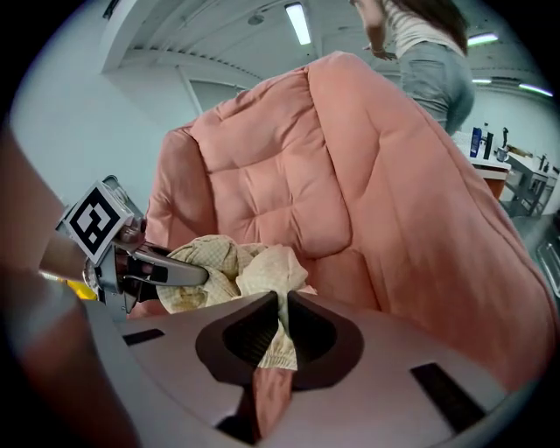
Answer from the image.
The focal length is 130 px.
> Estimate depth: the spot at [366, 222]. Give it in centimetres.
21.5
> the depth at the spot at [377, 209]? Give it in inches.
7.2
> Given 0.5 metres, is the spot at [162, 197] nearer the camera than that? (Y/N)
Y
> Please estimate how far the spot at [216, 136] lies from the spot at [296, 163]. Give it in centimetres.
24.4
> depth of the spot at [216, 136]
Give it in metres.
0.315
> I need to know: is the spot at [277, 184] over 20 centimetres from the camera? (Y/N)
Y
